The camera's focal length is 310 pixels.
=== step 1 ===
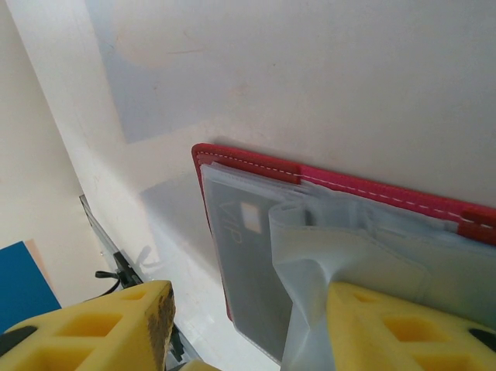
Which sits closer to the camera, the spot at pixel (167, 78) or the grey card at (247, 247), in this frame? Pretty sure it's the grey card at (247, 247).
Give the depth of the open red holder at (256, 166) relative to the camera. The camera is 0.108 meters from the open red holder at (256, 166).
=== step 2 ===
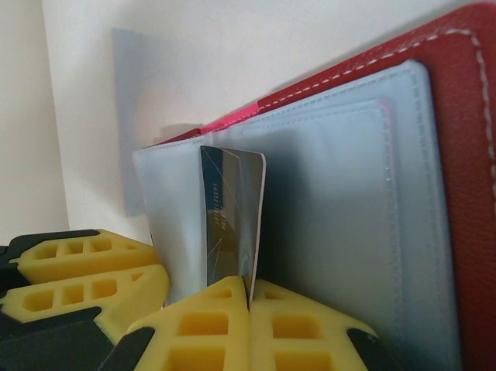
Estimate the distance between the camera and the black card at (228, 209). The camera is 0.101 meters from the black card at (228, 209).
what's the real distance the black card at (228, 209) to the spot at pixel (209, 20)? Roughly 0.072 meters.
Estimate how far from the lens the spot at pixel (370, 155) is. 0.068 meters.
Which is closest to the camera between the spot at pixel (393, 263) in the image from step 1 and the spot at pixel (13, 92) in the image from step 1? It's the spot at pixel (393, 263) in the image from step 1.
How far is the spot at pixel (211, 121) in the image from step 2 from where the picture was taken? About 0.122 meters.
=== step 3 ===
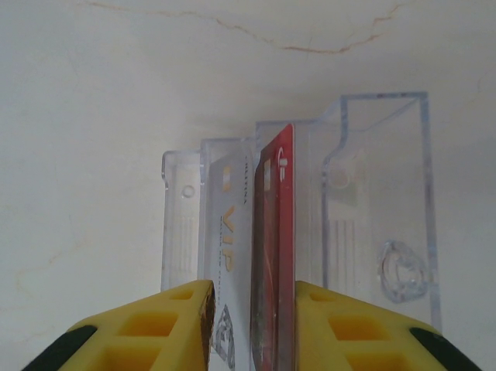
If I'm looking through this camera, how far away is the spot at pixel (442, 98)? The spot at pixel (442, 98) sits about 0.180 meters away.
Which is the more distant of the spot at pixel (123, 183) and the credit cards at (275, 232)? The spot at pixel (123, 183), it's more distant.
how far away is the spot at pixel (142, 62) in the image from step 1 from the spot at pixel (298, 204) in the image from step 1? Roughly 0.118 meters in a straight line.
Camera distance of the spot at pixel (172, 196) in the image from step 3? Approximately 0.183 meters.
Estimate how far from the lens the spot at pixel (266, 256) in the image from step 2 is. Roughly 0.100 meters from the viewpoint.
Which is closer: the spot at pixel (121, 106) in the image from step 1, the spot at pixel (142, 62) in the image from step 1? Should be the spot at pixel (142, 62) in the image from step 1.
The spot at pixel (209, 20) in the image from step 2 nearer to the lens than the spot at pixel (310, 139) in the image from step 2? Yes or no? No.
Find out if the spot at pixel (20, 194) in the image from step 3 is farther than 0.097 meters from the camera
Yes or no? Yes.
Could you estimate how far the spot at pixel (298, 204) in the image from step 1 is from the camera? Approximately 0.086 meters.
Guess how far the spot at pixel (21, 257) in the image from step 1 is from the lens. Roughly 0.601 meters from the viewpoint.
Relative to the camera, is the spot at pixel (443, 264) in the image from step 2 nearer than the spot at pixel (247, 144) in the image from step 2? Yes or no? Yes.
